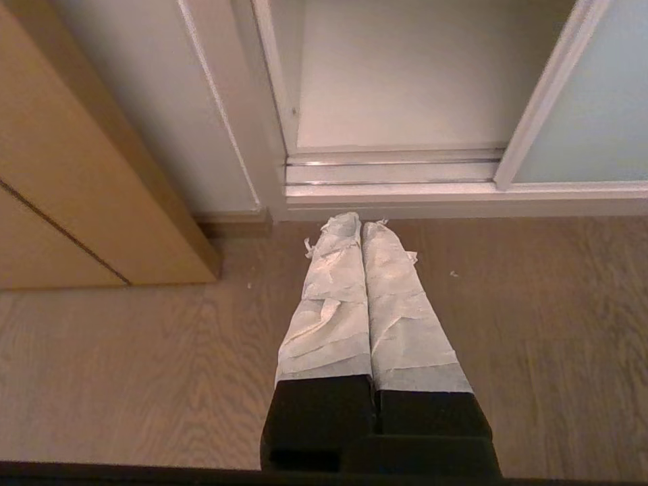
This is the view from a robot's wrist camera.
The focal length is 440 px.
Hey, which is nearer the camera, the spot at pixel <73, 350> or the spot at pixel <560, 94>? The spot at pixel <560, 94>.
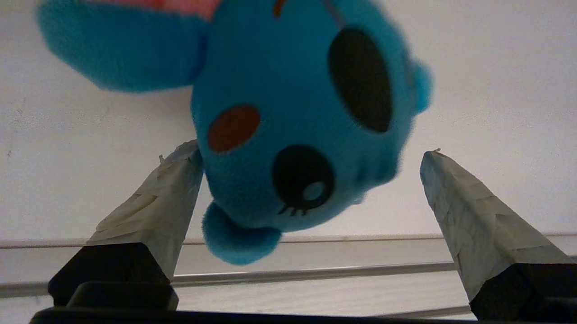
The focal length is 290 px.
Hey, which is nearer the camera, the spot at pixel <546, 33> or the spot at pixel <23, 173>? The spot at pixel <23, 173>.
